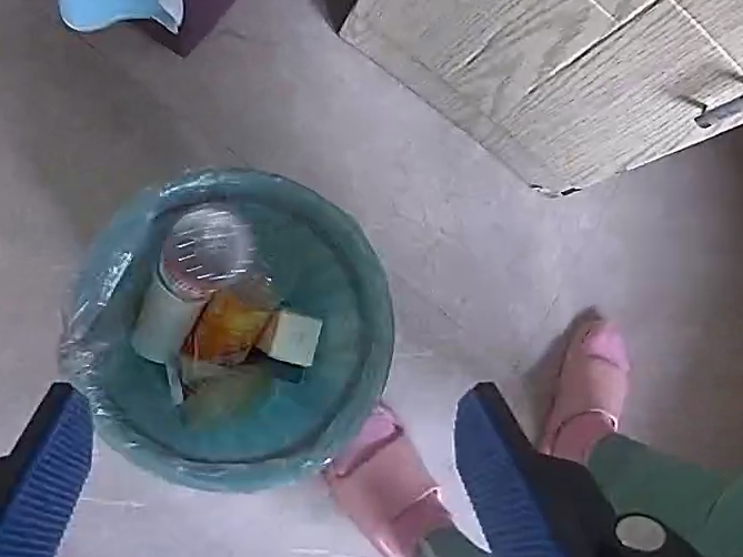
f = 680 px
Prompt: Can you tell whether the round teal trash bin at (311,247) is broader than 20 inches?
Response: Nope.

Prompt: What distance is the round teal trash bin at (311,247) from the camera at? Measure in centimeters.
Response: 57.6

